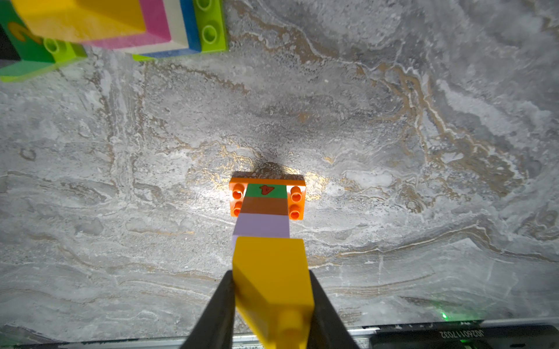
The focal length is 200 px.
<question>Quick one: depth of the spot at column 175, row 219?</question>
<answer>approx. 18.9 cm</answer>
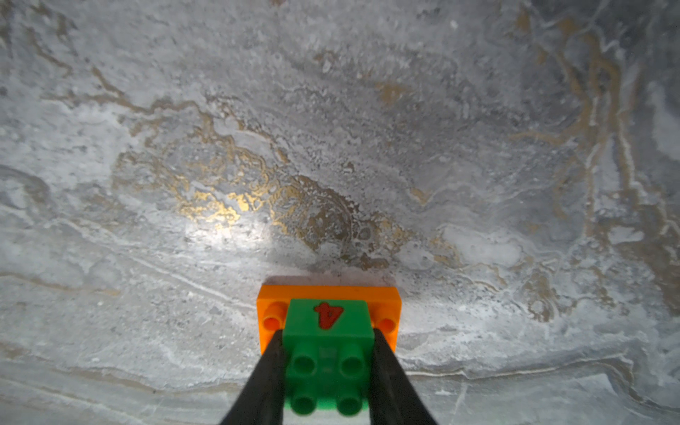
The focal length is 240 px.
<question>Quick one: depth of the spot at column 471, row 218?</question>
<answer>approx. 10.2 cm</answer>
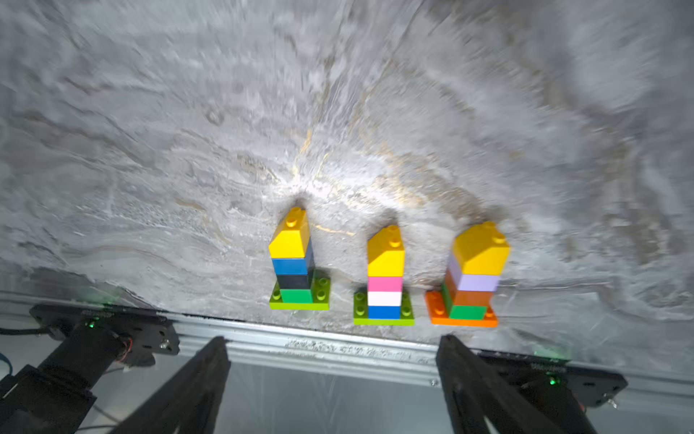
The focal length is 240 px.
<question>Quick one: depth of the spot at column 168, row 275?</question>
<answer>approx. 29.4 cm</answer>
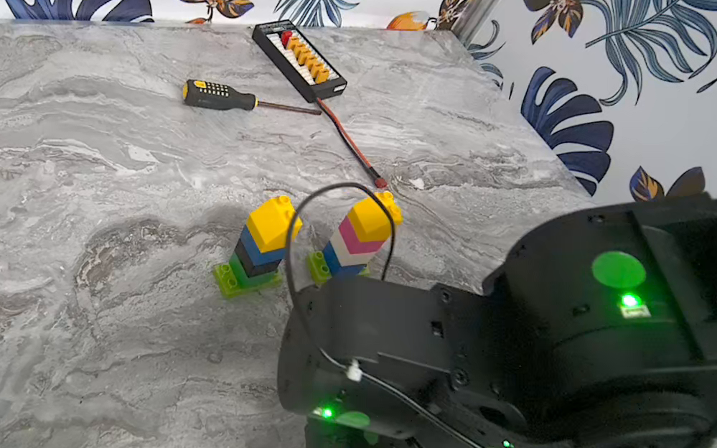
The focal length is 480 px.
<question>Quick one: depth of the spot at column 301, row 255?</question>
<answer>approx. 51.4 cm</answer>
